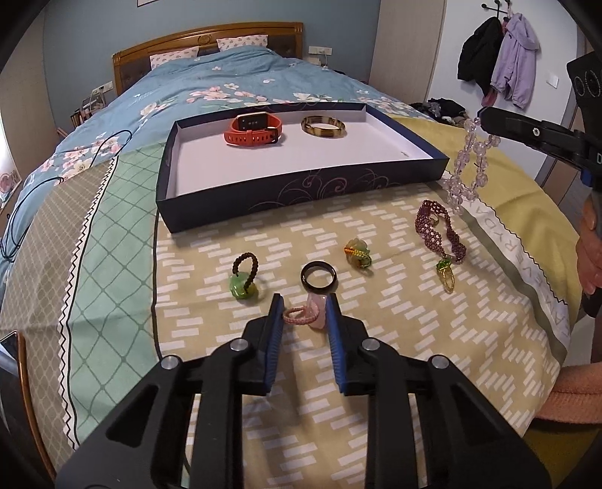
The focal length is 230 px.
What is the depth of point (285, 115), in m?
0.295
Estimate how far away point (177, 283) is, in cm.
13.1
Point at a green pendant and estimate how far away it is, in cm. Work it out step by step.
Pixel: (237, 281)
Edges: (236, 274), (247, 297)
Apparent size = sqrt((247 - 236)^2 + (297 - 274)^2) = 25 px
Physical size ≈ 1.5 cm
Depth = focal length * physical size / apparent size = 230 * 1.5 / 25 = 13.8 cm
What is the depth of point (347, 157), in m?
0.248
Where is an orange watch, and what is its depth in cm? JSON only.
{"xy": [258, 124], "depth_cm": 27.3}
